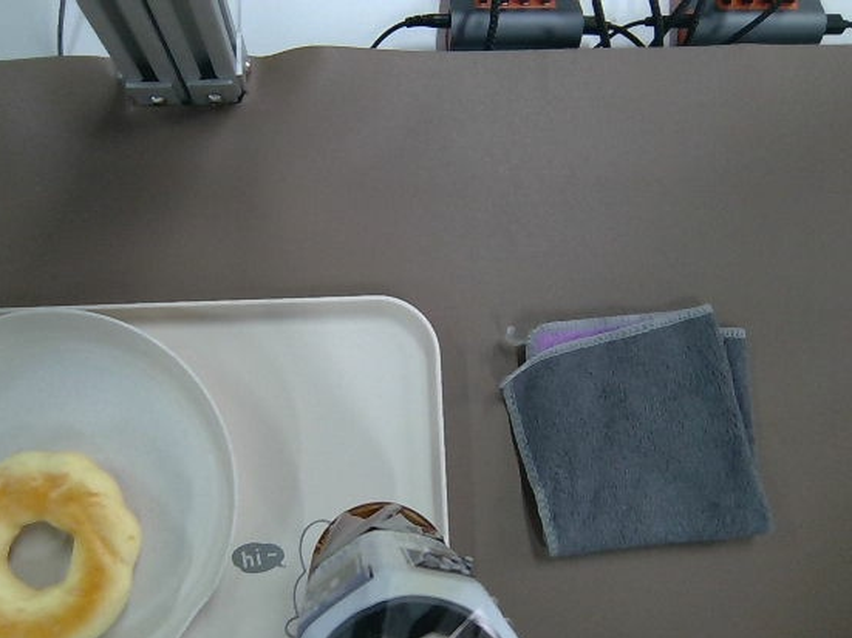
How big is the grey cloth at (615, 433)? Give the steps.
Real size ≈ 13.0 cm
Edges: (519, 446), (751, 417)
Size in pixels = sqrt((751 - 519)^2 + (446 - 417)^2) = 234 px
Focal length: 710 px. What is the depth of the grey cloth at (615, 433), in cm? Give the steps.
Depth = focal length * real size / size in pixels = 710 * 13.0 / 234 = 39.4 cm
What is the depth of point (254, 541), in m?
0.393
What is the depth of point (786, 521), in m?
0.396
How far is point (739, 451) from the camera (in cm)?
38.8
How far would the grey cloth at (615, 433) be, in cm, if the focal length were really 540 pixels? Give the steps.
Depth = focal length * real size / size in pixels = 540 * 13.0 / 234 = 30.0 cm
